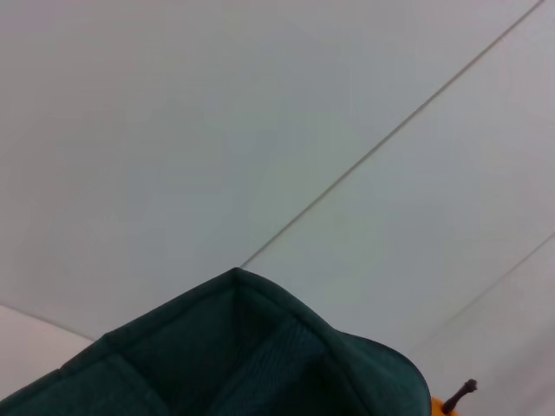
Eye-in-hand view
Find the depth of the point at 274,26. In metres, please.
Looks like 0.357 m.

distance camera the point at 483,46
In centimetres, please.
It's 44.7 cm away.

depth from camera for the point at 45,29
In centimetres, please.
Roughly 30.1 cm.

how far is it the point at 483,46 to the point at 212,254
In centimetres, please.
Roughly 28.8 cm in a straight line.

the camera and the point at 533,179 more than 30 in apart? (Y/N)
N

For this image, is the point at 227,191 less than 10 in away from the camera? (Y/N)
N

